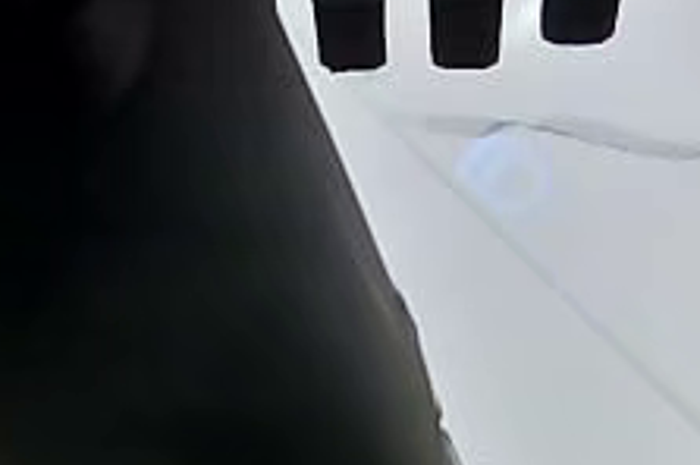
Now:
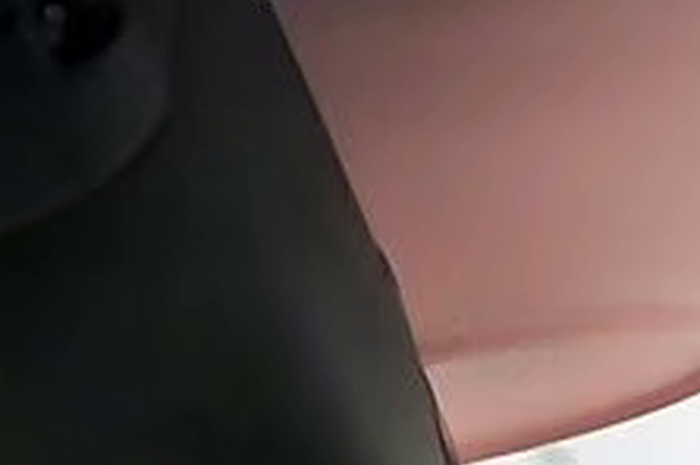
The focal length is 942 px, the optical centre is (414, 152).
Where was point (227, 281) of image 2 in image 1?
on the gripper
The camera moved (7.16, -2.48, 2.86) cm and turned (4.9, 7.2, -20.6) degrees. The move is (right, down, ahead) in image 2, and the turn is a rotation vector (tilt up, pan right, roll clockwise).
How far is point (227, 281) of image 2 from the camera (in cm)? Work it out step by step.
Same point in image 1: it moves with the camera, so can't triangulate
Estimated depth ≈ 5.8 cm
